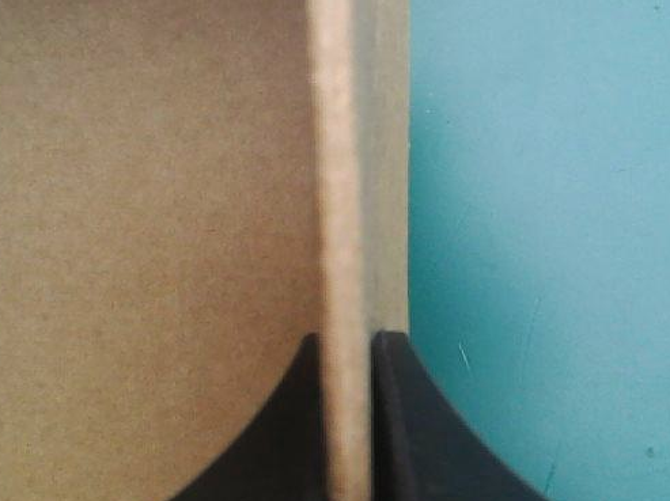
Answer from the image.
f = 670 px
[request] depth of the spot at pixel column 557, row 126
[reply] about 26.7 cm
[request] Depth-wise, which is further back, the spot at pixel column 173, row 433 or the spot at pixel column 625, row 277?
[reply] the spot at pixel column 625, row 277
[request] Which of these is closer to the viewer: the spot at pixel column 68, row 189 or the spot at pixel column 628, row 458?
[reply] the spot at pixel column 68, row 189
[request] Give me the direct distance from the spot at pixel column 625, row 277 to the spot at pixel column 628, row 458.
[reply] about 6.9 cm
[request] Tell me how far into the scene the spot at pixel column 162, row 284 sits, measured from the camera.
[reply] about 16.8 cm
